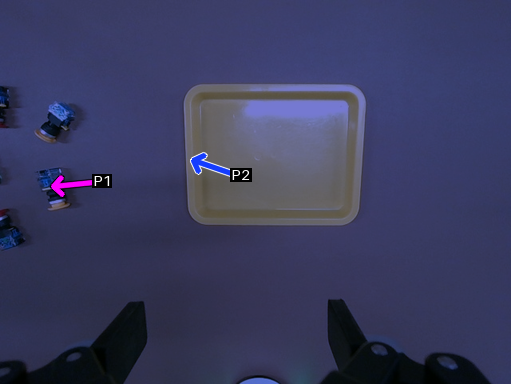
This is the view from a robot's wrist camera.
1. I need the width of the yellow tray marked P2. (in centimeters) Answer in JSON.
{"value_cm": 33.5}
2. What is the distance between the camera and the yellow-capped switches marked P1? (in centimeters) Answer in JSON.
{"value_cm": 59.0}
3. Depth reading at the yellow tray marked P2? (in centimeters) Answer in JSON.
{"value_cm": 58.6}
